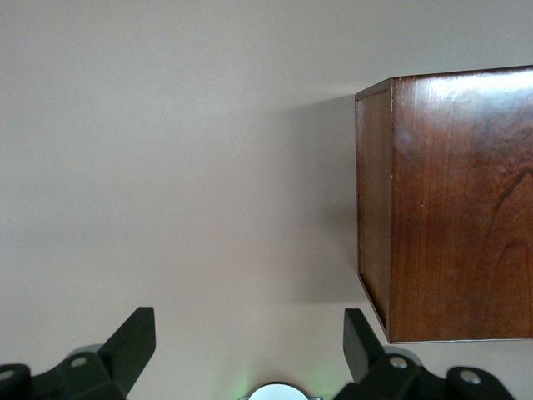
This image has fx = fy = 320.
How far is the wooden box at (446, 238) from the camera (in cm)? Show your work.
Physical size ≈ 33.7 cm
Opposite edges: (444, 74), (448, 339)
Apparent size = sqrt((448 - 444)^2 + (339 - 74)^2) = 265 px
Depth = focal length * physical size / apparent size = 320 * 33.7 / 265 = 40.7 cm
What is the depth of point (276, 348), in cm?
69.6
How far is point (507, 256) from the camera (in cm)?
39.9
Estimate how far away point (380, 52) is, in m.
0.550
